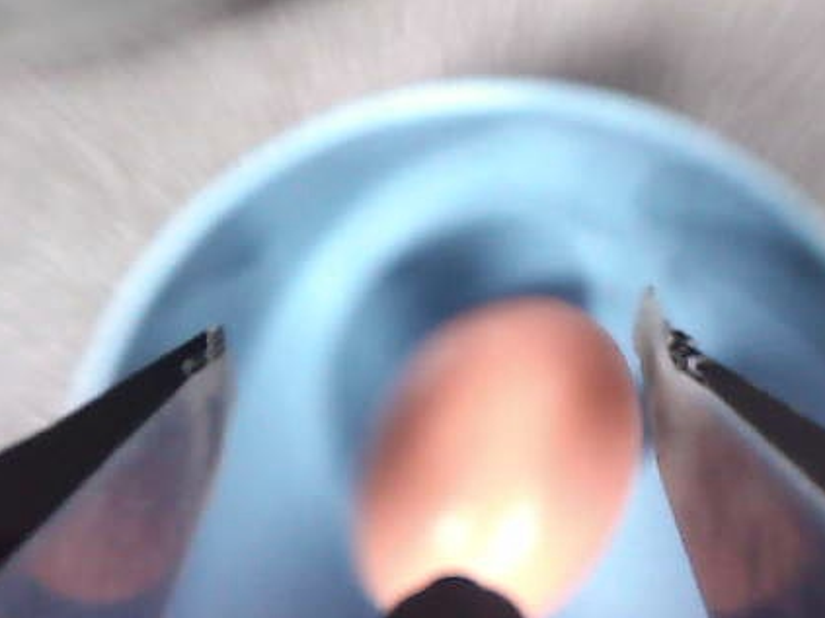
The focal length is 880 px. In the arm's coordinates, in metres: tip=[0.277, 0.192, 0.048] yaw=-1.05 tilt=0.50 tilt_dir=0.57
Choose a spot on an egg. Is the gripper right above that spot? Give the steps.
Egg: pixel (504, 447)
Where the gripper would land: (441, 347)
Gap right in the picture ≈ 0.010 m
Gap up in the picture ≈ -0.015 m
Picture right, in the arm's axes = (cos(yaw), sin(yaw)) = (cos(-1.05), sin(-1.05)) = (0.498, -0.867)
Picture up, in the arm's axes = (-sin(yaw), cos(yaw)) = (0.867, 0.498)
Move = gap right × picture right + gap up × picture up = 0.010 × (0.498, -0.867) + (-0.015) × (0.867, 0.498) = (-0.008, -0.016) m
New position = tip + move = (0.277, 0.192) + (-0.008, -0.016) = (0.269, 0.176) m
Distance to move = √((-0.008)² + (-0.016)²) = 0.018 m
Lined up (within 0.02 m)? 0.018 < 0.02, so yes
